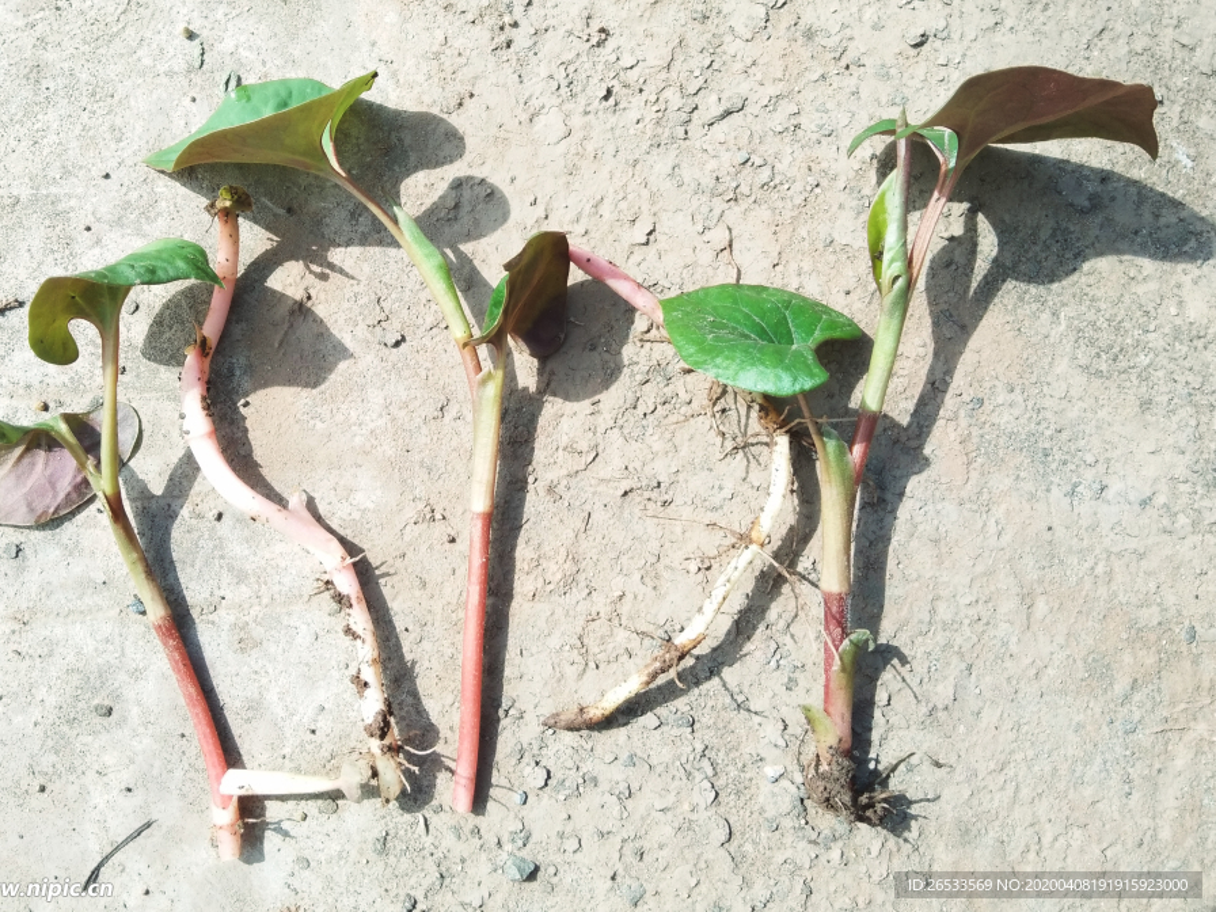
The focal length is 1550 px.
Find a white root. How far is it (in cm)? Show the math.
Pixel: (285, 515)
Endpoints: (211, 206), (398, 794)
Size in the image = √((398 - 211)² + (794 - 206)²) = 617 px
Actual size ≈ 10.5 cm
Distance = focal length × actual size / size in the image = 1550 × 10.5 / 617 = 26.4 cm
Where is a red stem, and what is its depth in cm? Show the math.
Pixel: (472, 664)
Endpoints: (464, 813), (481, 513)
Size in the image = √((481 - 464)² + (813 - 513)²) = 300 px
Actual size ≈ 5.0 cm
Distance = focal length × actual size / size in the image = 1550 × 5.0 / 300 = 25.8 cm
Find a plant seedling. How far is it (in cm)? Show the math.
Pixel: (896, 282)
Endpoints: (813, 800), (1025, 65)
Size in the image = √((1025 - 813)² + (800 - 65)²) = 765 px
Actual size ≈ 12.4 cm
Distance = focal length × actual size / size in the image = 1550 × 12.4 / 765 = 25.1 cm
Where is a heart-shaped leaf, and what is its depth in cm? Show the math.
Pixel: (1030, 113)
Endpoints: (855, 136), (1155, 102)
Size in the image = √((1155 - 855)² + (136 - 102)²) = 302 px
Actual size ≈ 4.9 cm
Distance = focal length × actual size / size in the image = 1550 × 4.9 / 302 = 25.1 cm
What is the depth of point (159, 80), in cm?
28.3
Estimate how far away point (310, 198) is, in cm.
27.8
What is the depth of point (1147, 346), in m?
0.267
